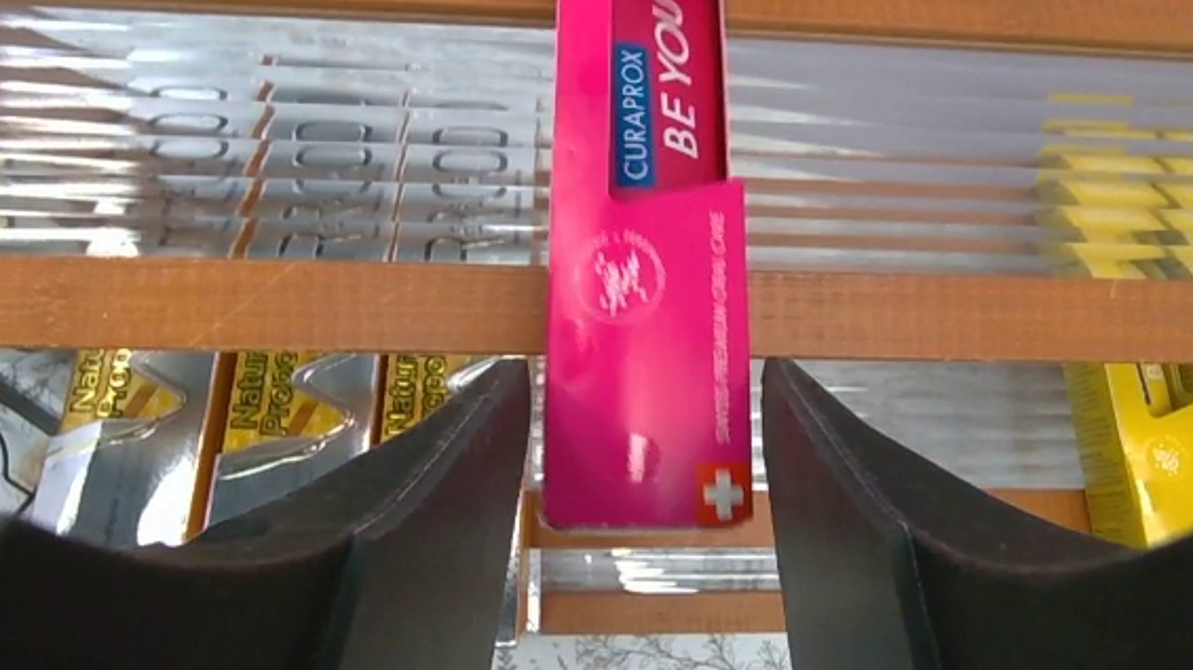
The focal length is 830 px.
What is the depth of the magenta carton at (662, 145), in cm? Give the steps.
Real span ≈ 3.2 cm
Edges: (554, 145), (725, 145)
Span in the image = 725 − 554 = 171 px
Distance from the camera = focal length × real span ÷ span in the image = 830 × 3.2 ÷ 171 = 15.5 cm
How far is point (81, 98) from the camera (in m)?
0.191
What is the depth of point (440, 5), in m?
0.204
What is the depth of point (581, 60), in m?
0.157
